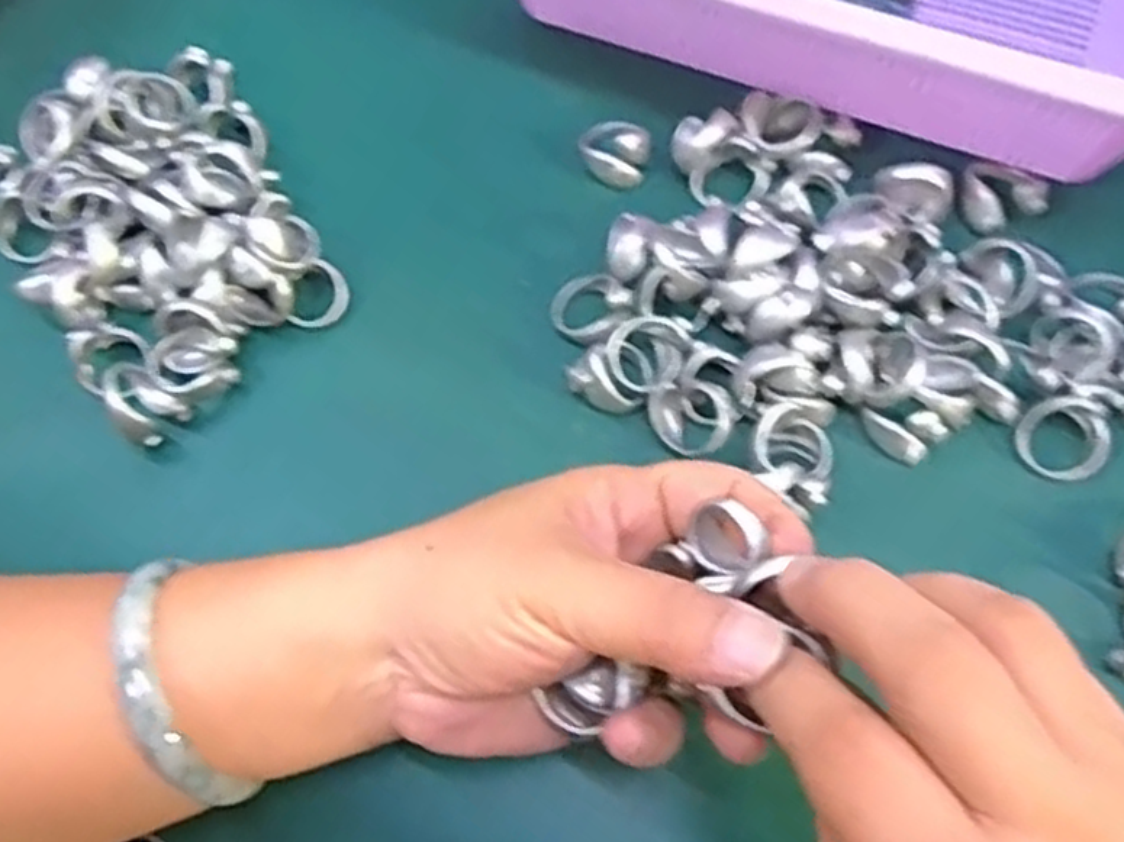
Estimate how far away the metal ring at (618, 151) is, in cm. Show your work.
Edge pixels: (577, 148), (651, 148)
True size ~ 2.7 cm
Size in the image = 651 - 577 = 74 px
Focal length ~ 1010 px
Distance from the camera = focal length * true size / size in the image = 1010 * 2.7 / 74 = 36.9 cm
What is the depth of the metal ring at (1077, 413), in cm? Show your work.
Edge pixels: (1012, 438), (1112, 438)
True size ~ 3.1 cm
Size in the image = 1112 - 1012 = 100 px
Distance from the camera = focal length * true size / size in the image = 1010 * 3.1 / 100 = 31.3 cm
